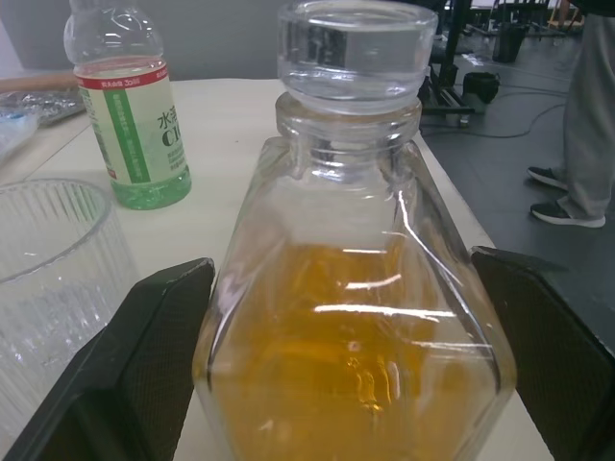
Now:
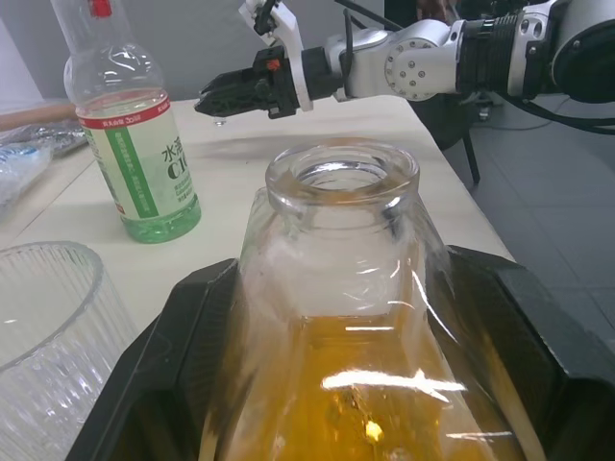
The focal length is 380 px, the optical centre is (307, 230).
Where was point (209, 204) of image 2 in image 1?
[199, 178]
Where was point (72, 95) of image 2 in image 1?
[72, 54]
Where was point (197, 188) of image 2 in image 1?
[188, 161]
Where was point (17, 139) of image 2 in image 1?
[3, 104]
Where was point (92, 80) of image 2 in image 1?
[92, 42]
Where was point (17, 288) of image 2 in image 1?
[21, 221]
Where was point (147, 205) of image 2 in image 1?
[140, 170]
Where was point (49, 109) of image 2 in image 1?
[35, 79]
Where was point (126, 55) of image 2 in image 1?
[128, 17]
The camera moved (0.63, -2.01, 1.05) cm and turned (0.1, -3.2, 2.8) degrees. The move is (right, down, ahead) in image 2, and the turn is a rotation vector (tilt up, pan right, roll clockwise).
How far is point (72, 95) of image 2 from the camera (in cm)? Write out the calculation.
Same point in image 1: (72, 54)
Lens distortion: small
Without the rotation = (72, 54) rotated by (-0.1, 3.2, -2.8) degrees = (93, 71)
Disparity in y = 71 - 95 = -24 px
Pixels from centre = 71 - 230 = -159 px
Depth = (focal length × move down - pixels from centre × move ahead) / disparity = (380 × (-2.01) - (-159) × 1.05) / (-24) = (-763.8 - (-166.95)) / (-24) = -596.85 / (-24) = 24.9 cm
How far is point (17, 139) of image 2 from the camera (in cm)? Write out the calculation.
Same point in image 1: (3, 104)
Lens distortion: too large to triangulate
Depth by eye ≈ 43.5 cm
